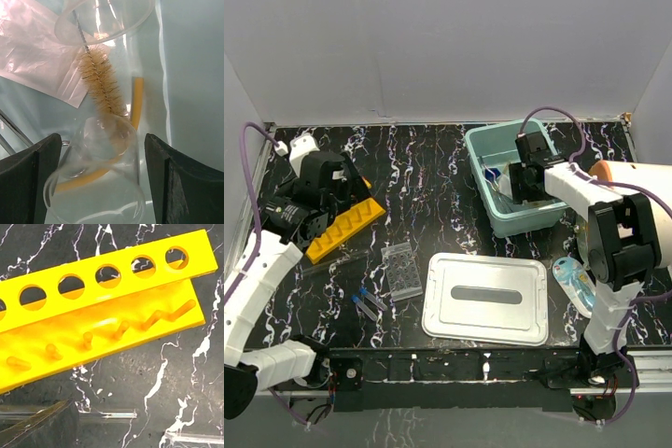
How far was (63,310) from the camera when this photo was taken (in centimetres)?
29.6

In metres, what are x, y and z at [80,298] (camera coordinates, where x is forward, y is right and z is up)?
(0.298, -0.024, 0.030)

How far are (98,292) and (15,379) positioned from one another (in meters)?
0.13

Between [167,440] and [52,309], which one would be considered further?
[167,440]

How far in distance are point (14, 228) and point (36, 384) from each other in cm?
16.6

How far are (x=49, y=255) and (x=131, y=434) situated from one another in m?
0.21

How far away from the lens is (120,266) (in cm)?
30.4

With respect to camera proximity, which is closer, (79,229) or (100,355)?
(100,355)

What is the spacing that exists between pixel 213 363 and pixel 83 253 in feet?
0.62

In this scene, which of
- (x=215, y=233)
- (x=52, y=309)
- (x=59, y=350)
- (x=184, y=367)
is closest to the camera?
(x=52, y=309)

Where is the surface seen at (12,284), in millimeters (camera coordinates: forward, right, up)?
(299, -77, 40)

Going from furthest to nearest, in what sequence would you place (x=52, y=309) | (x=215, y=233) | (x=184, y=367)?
(x=215, y=233) > (x=184, y=367) > (x=52, y=309)

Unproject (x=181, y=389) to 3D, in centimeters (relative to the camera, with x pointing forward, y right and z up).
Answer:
(38.2, 7.9, -6.1)

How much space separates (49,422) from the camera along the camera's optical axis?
0.12m

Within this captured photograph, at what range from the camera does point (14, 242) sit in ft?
1.30

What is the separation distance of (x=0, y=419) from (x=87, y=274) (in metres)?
0.18

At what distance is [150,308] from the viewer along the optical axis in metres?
0.38

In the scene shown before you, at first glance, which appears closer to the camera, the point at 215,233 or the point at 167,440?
the point at 167,440

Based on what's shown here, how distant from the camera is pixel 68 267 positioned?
30.2cm

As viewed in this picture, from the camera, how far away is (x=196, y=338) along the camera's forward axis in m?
0.39

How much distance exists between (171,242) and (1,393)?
225mm

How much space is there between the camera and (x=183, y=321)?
37.9cm

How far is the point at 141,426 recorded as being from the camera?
14.73 inches
